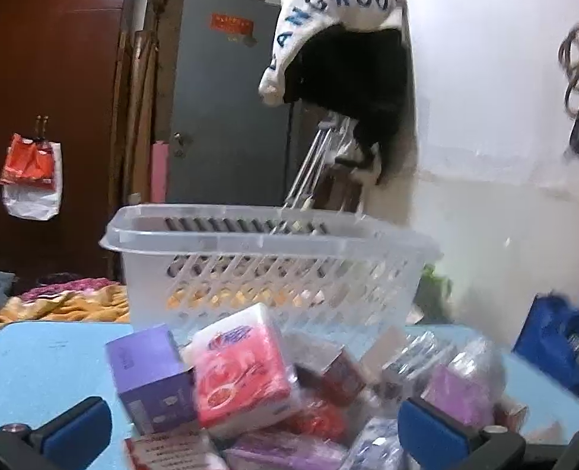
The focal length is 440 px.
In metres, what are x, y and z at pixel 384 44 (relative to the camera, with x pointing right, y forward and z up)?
(0.327, 1.380, 0.654)

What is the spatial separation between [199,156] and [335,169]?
3.546 feet

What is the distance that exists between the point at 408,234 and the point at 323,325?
0.14 meters

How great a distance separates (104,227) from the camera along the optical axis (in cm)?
226.2

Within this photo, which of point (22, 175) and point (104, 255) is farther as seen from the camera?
point (104, 255)

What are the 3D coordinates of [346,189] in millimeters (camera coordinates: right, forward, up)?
(229, 1775, 184)

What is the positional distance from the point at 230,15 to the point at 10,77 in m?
1.36

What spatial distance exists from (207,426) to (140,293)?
0.13 meters

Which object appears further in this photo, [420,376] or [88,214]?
[88,214]

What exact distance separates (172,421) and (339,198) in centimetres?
163.3

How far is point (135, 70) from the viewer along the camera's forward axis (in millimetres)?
2497

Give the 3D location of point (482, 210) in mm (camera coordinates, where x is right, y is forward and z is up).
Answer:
(495, 1064, 76)

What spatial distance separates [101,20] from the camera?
6.769 feet

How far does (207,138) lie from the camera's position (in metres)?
2.65

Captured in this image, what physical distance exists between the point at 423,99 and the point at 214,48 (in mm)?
1661

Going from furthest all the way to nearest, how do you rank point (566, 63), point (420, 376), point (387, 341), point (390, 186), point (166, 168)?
1. point (166, 168)
2. point (390, 186)
3. point (566, 63)
4. point (387, 341)
5. point (420, 376)

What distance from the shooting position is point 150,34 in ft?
8.40

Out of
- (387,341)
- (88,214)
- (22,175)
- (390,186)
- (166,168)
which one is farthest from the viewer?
(166,168)

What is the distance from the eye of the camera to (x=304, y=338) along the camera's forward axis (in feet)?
0.94

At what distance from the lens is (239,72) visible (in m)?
2.62

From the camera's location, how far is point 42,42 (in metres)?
1.99

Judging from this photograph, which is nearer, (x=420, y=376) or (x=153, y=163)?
(x=420, y=376)

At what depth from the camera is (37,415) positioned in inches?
10.28
